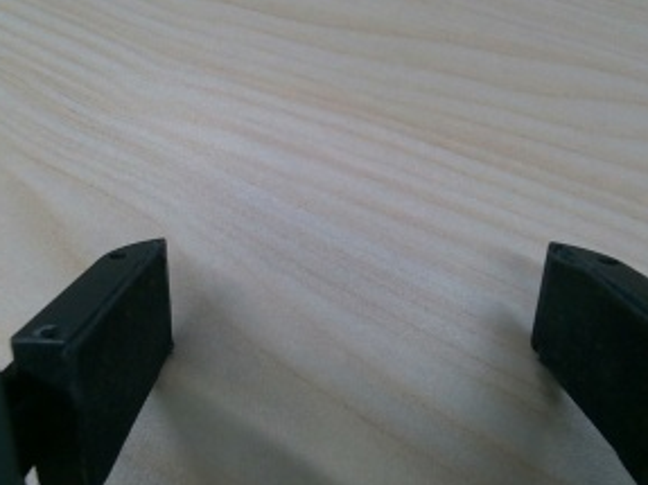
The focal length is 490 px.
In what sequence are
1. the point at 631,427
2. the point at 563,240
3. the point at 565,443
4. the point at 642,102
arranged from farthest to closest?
the point at 642,102, the point at 563,240, the point at 565,443, the point at 631,427

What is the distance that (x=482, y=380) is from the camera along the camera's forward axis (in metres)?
0.101

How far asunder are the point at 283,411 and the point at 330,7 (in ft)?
0.406

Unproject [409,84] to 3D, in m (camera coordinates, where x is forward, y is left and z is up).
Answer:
(0.140, -0.024, 0.045)

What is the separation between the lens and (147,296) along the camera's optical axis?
3.07 inches

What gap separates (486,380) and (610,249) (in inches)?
1.79

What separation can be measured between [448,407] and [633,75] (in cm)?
11.4

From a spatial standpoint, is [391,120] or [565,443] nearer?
[565,443]

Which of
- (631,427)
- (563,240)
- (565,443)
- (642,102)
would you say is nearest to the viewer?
(631,427)

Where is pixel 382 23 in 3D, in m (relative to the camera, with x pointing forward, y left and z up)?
(0.152, -0.018, 0.068)

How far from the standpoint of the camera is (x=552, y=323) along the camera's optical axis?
0.085 m

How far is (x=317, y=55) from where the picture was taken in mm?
144

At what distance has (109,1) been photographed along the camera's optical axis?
154mm

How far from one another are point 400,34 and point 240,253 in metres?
0.087

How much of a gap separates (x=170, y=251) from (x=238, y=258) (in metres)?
0.016

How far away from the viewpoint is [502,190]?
4.85 inches

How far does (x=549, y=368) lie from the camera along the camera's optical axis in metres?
0.099

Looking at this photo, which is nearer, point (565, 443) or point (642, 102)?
point (565, 443)

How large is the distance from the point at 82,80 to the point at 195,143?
0.042 m

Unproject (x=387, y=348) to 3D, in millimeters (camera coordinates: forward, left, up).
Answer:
(103, -13, -22)

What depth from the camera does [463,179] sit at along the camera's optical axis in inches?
4.89

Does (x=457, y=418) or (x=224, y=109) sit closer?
(x=457, y=418)

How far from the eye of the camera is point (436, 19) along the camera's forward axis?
15.4cm
